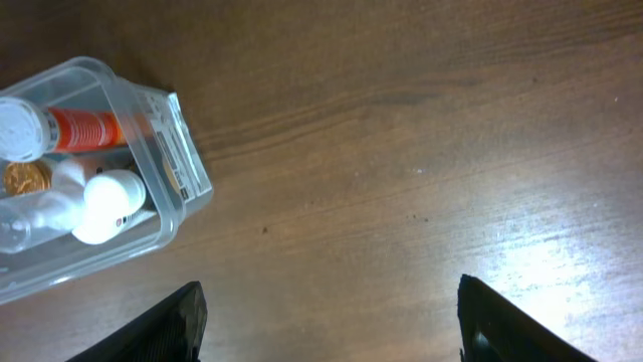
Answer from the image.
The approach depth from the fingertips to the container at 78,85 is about 6.0 in.
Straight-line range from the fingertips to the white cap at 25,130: 7.3 in.
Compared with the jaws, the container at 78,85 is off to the left.
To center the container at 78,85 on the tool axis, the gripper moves 6.4 in to the left and 1.5 in up.
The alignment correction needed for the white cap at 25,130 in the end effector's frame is 6.2 in to the left and 0.9 in up.
